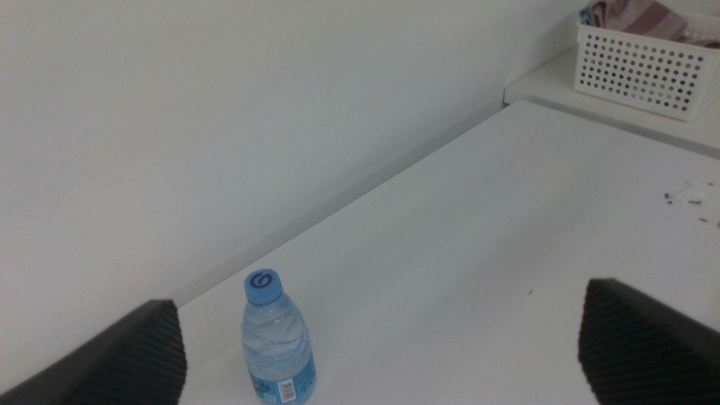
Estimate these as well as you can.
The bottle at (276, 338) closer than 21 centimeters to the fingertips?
No.
